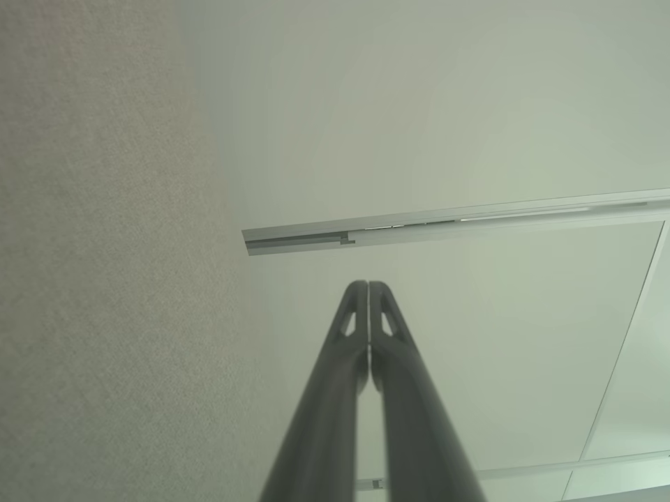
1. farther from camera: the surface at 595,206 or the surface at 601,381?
the surface at 601,381
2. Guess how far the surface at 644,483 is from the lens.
111.6 centimetres
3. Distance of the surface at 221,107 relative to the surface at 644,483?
190.6 centimetres
